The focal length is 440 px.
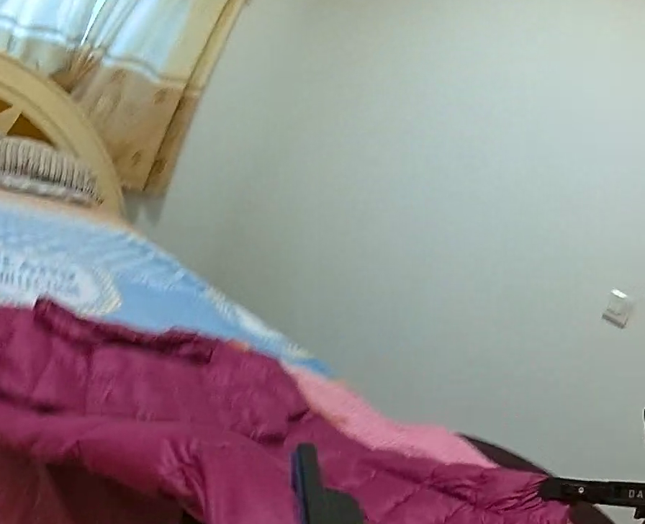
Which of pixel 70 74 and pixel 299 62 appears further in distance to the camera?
pixel 299 62

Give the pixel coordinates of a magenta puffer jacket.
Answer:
(155, 407)

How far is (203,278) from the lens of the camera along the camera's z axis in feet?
8.333

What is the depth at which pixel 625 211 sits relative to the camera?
124.6 centimetres

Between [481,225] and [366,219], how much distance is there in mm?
536

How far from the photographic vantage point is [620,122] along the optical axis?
1.304 m

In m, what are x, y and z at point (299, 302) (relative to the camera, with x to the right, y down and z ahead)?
(-0.107, 0.192, 2.078)

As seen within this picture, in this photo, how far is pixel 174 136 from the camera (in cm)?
213.2

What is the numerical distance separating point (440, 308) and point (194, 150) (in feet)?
5.018

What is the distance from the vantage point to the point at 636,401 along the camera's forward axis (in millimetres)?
1071

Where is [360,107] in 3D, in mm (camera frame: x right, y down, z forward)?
(202, -785, 2134)

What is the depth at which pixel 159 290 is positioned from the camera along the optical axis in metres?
0.864

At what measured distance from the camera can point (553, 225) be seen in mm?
1412

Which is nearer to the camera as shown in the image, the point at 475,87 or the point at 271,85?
the point at 475,87

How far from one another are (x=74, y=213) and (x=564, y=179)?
1733mm

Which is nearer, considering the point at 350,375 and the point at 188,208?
the point at 350,375

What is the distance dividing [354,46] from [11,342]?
7.823 feet

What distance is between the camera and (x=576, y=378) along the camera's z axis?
122.6 cm
